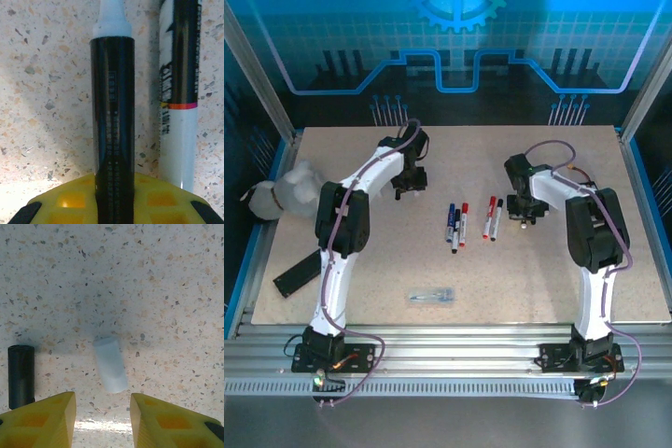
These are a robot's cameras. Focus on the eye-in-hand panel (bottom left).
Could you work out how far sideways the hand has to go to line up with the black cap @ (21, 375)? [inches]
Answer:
Left 1.9 in.
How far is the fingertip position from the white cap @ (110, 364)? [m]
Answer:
0.030 m.
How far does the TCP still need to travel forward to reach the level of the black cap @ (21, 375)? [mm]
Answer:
16 mm.
